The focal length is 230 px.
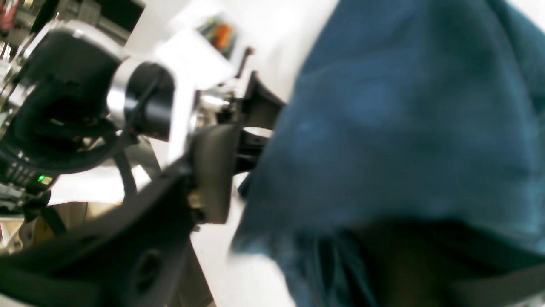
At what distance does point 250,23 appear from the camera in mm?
298
